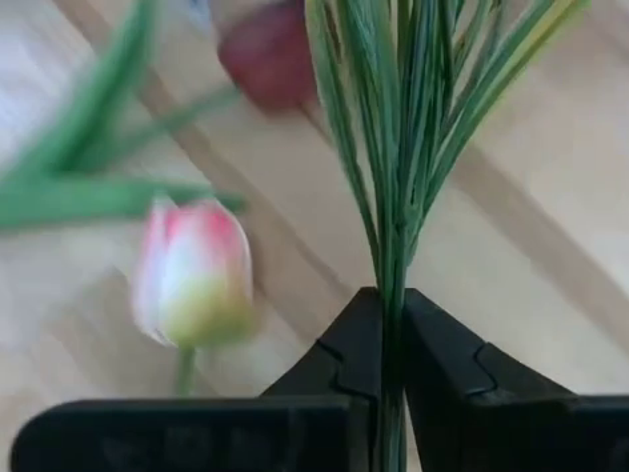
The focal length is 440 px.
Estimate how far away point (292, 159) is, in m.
0.166
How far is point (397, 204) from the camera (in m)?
0.106
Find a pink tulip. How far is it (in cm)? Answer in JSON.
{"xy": [193, 272], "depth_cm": 12.7}
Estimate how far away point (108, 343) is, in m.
0.147
